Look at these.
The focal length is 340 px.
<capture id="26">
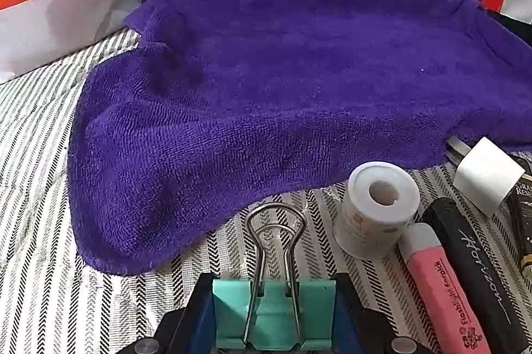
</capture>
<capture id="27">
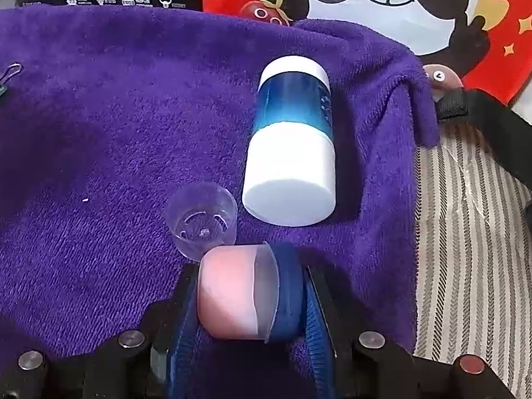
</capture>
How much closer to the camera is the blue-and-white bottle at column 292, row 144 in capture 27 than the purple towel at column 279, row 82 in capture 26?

8.6 cm.

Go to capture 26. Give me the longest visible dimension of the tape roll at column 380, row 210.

4.0 cm.

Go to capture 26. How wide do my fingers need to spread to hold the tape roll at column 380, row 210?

2.5 cm.

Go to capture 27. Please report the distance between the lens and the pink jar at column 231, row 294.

10.4 cm.

